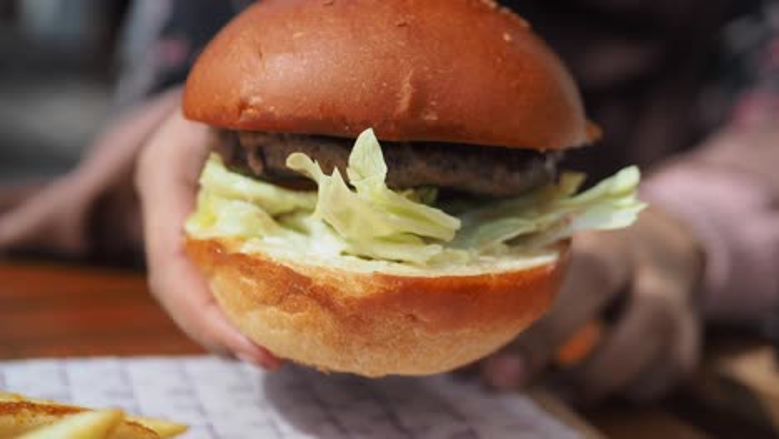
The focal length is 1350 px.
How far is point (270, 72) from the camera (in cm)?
37.1
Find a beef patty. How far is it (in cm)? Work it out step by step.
Pixel: (400, 160)
Opposite edges: (213, 147), (553, 173)
Size in the image = √((553 - 213)² + (173 - 147)²) = 341 px
Physical size ≈ 9.8 cm
Distance from the camera = focal length × physical size / size in the image = 1350 × 9.8 / 341 = 38.8 cm
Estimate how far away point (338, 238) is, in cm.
38.5
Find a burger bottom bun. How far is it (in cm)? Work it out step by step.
Pixel: (373, 310)
Opposite edges: (217, 300), (533, 320)
Size in the image = √((533 - 217)² + (320 - 300)²) = 317 px
Physical size ≈ 8.9 cm
Distance from the camera = focal length × physical size / size in the image = 1350 × 8.9 / 317 = 37.9 cm
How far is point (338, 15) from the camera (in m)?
0.375
